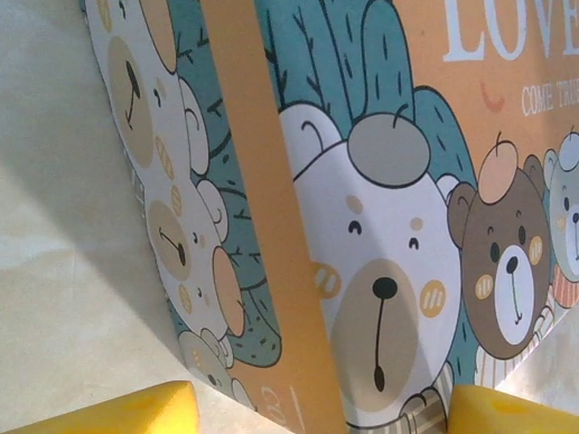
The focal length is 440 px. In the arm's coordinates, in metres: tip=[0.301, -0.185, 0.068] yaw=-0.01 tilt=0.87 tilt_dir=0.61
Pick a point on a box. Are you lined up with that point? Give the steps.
Box: pixel (376, 158)
Spot straight below the gripper: (322, 405)
Offset right in the image ≈ -0.006 m, after correcting for the viewing angle (in raw pixels, the point is right of the landing spot)
Offset up in the image ≈ 0.049 m
Image right, in the arm's axes = (cos(yaw), sin(yaw)) = (cos(-0.01), sin(-0.01)) = (1.000, -0.010)
Image up, in the arm's axes = (-sin(yaw), cos(yaw)) = (0.010, 1.000)
Move = offset right × image right + offset up × image up = -0.006 × (1.000, -0.010) + 0.049 × (0.010, 1.000) = (-0.006, 0.049) m
New position = tip + move = (0.301, -0.185) + (-0.006, 0.049) = (0.295, -0.136) m
Length of the move = √((-0.006)² + 0.049²) = 0.049 m
Lined up (within 0.02 m)? 0.049 ≥ 0.02, so no
